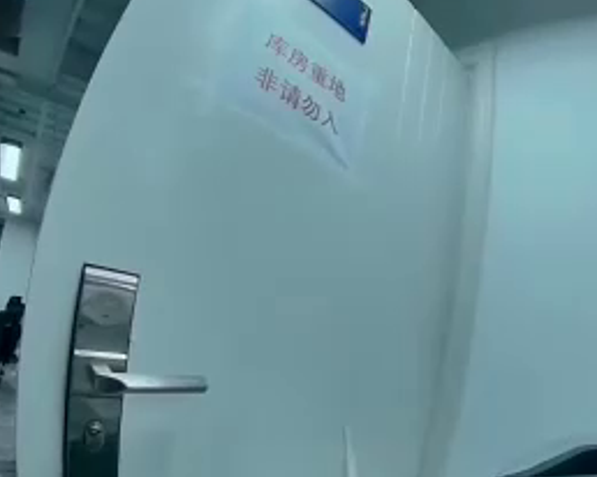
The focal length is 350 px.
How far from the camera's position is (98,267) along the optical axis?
0.420 m

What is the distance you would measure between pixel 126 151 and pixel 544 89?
3.434ft

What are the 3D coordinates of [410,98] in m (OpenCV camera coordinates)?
(0.265, -0.356, 0.848)

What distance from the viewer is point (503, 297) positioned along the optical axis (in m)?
0.789

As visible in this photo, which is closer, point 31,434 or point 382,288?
point 31,434

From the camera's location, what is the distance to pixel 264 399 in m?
0.530

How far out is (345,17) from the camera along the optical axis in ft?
2.410

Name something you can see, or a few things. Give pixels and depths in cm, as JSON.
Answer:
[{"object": "paper notice", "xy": [301, 89], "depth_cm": 64.9}, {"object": "metal lock plate", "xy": [96, 404], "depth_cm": 38.2}]

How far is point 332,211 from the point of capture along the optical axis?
0.660m

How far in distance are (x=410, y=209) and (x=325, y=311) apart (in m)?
0.344

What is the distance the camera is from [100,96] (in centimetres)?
44.9

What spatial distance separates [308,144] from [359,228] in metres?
0.188

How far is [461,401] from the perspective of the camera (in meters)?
0.772

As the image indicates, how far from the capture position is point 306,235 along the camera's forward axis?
62.1 cm

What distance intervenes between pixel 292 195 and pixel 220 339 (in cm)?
26.6

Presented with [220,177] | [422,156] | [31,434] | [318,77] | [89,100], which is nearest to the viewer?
[31,434]

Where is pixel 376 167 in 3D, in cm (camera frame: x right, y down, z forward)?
(16.0, -15.3, 74.5)
